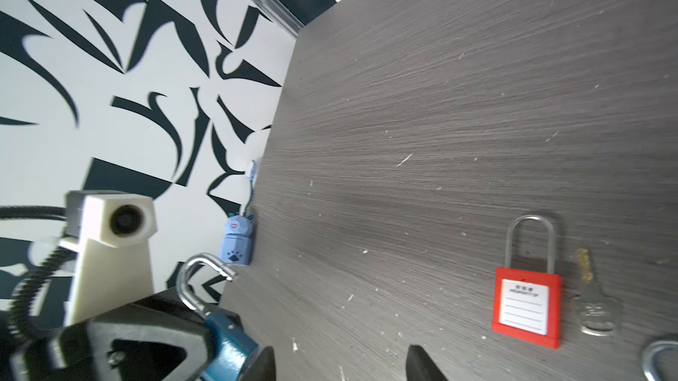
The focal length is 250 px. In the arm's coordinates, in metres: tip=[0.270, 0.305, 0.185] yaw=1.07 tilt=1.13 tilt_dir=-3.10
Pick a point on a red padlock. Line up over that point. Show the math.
Red padlock: pixel (526, 306)
Where the gripper would land: (494, 345)
Offset right in the picture: about 0.032 m
Offset up in the picture: about 0.024 m
Picture right, in the arm's axes = (cos(yaw), sin(yaw)) = (cos(1.07), sin(1.07)) = (0.480, 0.877)
Picture up, in the arm's axes = (-sin(yaw), cos(yaw)) = (-0.877, 0.480)
Move = offset right * picture right + offset up * picture up = 0.032 * (0.480, 0.877) + 0.024 * (-0.877, 0.480) = (-0.006, 0.040) m
Goal = tip + move = (0.270, 0.305) + (-0.006, 0.040) = (0.264, 0.345) m
Length of the move = sqrt((-0.006)^2 + 0.040^2) = 0.040 m
Lined up already (within 0.02 m)? 0.040 >= 0.02, so no
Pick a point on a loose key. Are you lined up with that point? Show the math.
Loose key: pixel (591, 302)
Where the gripper would land: (494, 345)
Offset right in the picture: about 0.066 m
Offset up in the picture: about 0.026 m
Picture right, in the arm's axes = (cos(yaw), sin(yaw)) = (cos(1.07), sin(1.07)) = (0.480, 0.877)
Picture up, in the arm's axes = (-sin(yaw), cos(yaw)) = (-0.877, 0.480)
Move = offset right * picture right + offset up * picture up = 0.066 * (0.480, 0.877) + 0.026 * (-0.877, 0.480) = (0.009, 0.070) m
Goal = tip + move = (0.270, 0.305) + (0.009, 0.070) = (0.279, 0.375) m
Length of the move = sqrt(0.009^2 + 0.070^2) = 0.071 m
Lined up (within 0.02 m)? 0.071 >= 0.02, so no
